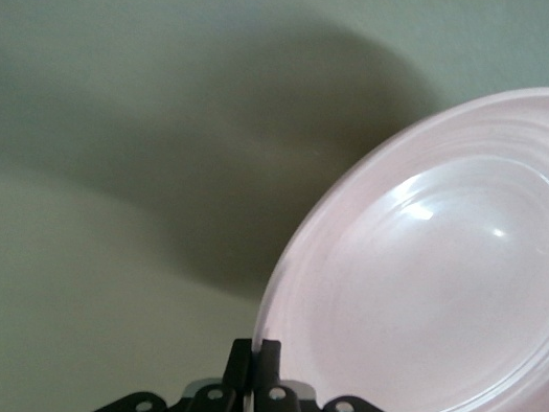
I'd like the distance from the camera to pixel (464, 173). 16.4 cm
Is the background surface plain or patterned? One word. Plain
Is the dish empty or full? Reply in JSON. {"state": "empty"}
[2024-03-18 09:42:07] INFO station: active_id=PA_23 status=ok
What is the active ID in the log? PA_23
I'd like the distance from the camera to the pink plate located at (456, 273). 18.4 cm
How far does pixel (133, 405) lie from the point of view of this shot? 10.8 cm
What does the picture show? A shiny pale pink dish is held at its rim by a black gripper, with a soft shadow on the plain greyish-green surface behind it.
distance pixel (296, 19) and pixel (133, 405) 21.3 cm
